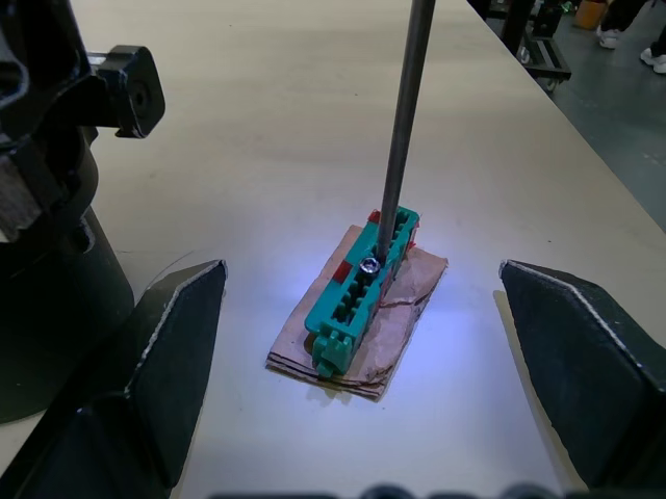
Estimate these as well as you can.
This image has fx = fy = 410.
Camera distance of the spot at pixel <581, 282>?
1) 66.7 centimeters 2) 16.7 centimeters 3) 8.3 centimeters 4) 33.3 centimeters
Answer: 3)
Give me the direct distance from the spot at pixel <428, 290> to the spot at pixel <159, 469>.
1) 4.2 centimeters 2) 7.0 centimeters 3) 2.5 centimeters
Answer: 2)
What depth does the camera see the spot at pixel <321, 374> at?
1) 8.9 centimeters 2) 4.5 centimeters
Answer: 1)
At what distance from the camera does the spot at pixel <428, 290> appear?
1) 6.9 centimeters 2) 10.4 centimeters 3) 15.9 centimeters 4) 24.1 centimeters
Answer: 2)
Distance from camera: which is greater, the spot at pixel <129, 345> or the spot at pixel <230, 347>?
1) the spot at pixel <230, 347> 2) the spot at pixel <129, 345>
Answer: 1)
